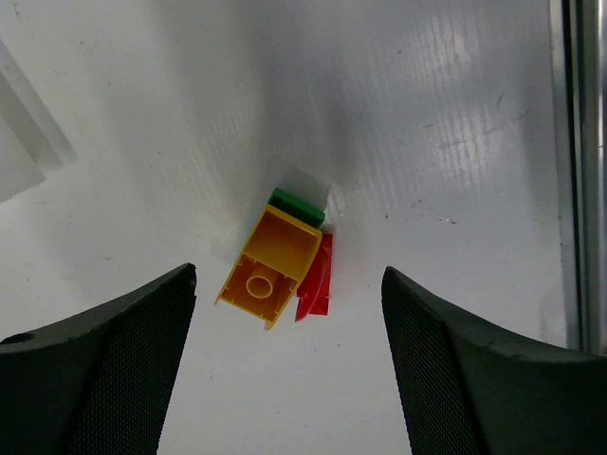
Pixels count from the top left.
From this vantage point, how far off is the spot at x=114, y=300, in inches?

4.2 inches

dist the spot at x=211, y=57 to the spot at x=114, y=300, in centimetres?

12.9 centimetres

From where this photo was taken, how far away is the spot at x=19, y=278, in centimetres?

25.9 centimetres

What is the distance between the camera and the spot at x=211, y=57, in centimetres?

18.1 centimetres

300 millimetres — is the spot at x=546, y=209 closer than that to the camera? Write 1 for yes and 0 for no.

1

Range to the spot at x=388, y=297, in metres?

0.140 metres

